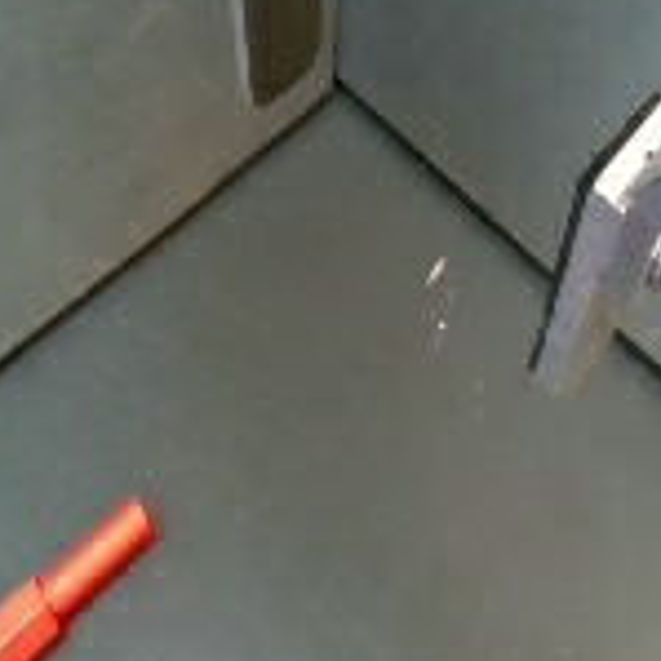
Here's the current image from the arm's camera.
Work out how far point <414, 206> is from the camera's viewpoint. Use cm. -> 39.8 cm
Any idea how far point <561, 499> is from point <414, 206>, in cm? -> 15.2 cm
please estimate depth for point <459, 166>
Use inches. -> 15.6 in
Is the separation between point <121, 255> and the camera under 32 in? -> Yep
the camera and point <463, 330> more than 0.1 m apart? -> Yep
